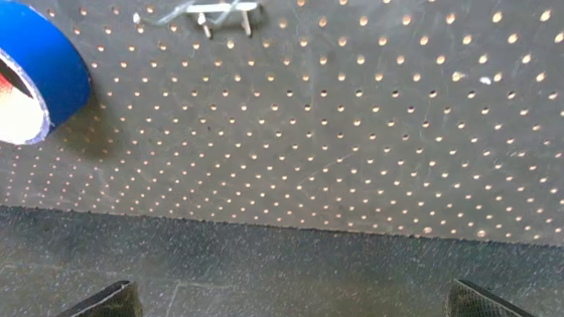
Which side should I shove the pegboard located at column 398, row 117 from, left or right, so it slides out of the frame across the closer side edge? left
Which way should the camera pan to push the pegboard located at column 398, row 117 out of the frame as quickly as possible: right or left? left
